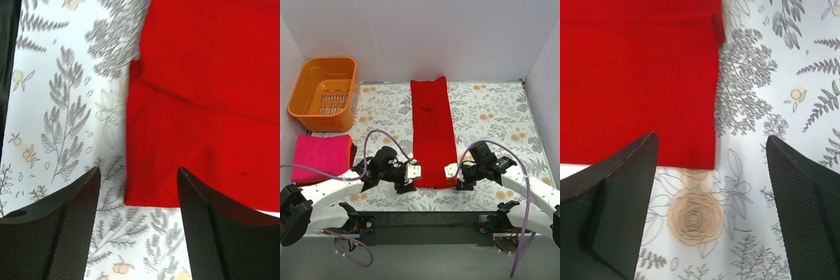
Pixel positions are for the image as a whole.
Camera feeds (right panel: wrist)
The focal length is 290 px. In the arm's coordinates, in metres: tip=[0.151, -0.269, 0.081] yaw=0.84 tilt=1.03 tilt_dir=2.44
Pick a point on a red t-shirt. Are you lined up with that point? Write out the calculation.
Red t-shirt: at (593, 37)
Going straight down, the gripper lands at: (715, 143)
Error right in the picture: about -0.095 m
Error up in the picture: about 0.082 m
Picture right, in the arm's axes = (cos(yaw), sin(yaw)) = (cos(0.84), sin(0.84)) = (0.667, 0.745)
Picture up, in the arm's axes = (-sin(yaw), cos(yaw)) = (-0.745, 0.667)
Move = error right * picture right + error up * picture up = -0.095 * (0.667, 0.745) + 0.082 * (-0.745, 0.667) = (-0.124, -0.016) m
Target = tip + move = (0.151, -0.269) + (-0.124, -0.016) = (0.027, -0.285) m
Length of the move = sqrt((-0.124)^2 + (-0.016)^2) = 0.125 m
Lined up (within 0.02 m)? 0.125 >= 0.02, so no
